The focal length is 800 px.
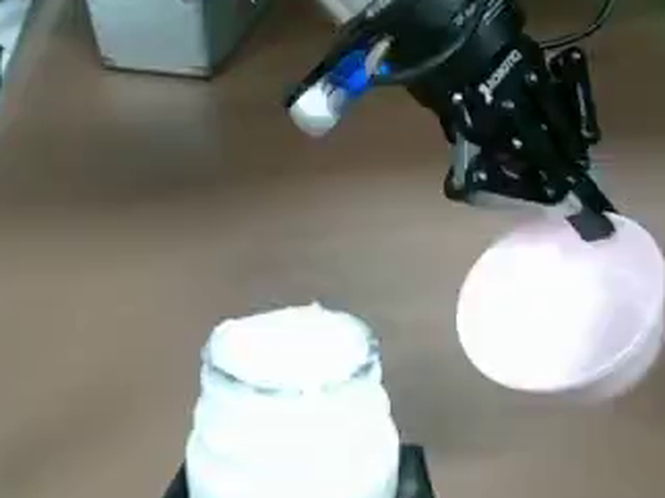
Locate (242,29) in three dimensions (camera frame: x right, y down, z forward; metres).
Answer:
(-0.123, -0.303, 1.102)

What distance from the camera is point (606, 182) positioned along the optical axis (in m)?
0.830

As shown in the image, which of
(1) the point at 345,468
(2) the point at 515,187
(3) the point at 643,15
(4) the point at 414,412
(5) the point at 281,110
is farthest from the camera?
(3) the point at 643,15

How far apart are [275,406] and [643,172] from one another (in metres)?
0.808

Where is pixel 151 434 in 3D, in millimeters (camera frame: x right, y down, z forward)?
(-138, 142, 620)

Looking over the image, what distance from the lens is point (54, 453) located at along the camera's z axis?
611 mm

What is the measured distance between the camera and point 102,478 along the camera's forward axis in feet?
1.948

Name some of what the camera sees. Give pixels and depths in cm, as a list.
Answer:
- vitamin box (292,494): 11.2 cm

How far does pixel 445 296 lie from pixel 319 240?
0.459ft

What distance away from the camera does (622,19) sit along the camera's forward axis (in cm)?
110.8

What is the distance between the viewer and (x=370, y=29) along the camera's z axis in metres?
0.411

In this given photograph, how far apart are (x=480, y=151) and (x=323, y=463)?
0.350 metres

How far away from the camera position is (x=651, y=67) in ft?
3.295

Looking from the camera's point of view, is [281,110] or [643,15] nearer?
[281,110]

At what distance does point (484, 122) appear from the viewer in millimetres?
429

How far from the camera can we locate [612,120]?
0.918m

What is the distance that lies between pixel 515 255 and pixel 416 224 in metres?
0.301

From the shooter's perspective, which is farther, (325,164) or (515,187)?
(325,164)
